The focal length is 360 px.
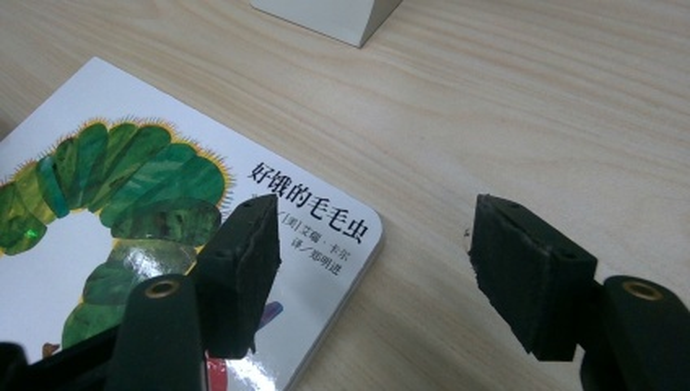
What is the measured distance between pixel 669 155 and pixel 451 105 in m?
0.079

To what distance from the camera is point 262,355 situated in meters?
0.119

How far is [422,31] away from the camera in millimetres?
172

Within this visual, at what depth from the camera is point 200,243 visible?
0.419 ft

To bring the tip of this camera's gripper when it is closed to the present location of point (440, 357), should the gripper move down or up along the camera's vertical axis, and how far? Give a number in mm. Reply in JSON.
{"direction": "down", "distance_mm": 45}

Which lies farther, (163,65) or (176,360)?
(163,65)

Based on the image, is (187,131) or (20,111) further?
(20,111)

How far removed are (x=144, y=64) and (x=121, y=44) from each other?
0.094 ft

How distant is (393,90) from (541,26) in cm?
7.4

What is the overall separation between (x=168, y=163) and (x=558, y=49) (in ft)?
0.571

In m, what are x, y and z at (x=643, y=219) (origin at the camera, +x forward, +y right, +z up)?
(0.119, 0.101, -0.008)

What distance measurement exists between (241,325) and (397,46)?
0.488 ft

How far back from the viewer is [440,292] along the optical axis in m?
0.120

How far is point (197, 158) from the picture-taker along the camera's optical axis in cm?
14.5

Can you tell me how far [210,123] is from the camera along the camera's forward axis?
0.152 meters

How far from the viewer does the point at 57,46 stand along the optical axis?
0.730ft

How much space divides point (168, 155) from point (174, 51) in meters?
0.087

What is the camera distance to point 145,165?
0.146 metres

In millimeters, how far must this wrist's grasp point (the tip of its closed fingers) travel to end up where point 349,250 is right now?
21

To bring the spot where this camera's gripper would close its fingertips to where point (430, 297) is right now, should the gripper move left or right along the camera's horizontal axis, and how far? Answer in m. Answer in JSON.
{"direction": "right", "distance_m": 0.021}

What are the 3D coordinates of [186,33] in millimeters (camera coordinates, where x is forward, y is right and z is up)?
(205, -92, 94)

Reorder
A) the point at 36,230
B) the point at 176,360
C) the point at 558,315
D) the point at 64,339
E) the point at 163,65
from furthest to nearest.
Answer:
the point at 163,65
the point at 36,230
the point at 64,339
the point at 558,315
the point at 176,360

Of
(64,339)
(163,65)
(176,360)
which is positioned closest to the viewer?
(176,360)

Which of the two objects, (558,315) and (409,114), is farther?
(409,114)

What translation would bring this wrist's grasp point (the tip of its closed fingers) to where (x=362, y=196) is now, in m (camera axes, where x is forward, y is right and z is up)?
(0.028, -0.002, 0.006)

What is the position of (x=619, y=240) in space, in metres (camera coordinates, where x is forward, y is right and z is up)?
(0.117, 0.092, -0.015)

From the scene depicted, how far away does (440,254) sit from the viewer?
126mm
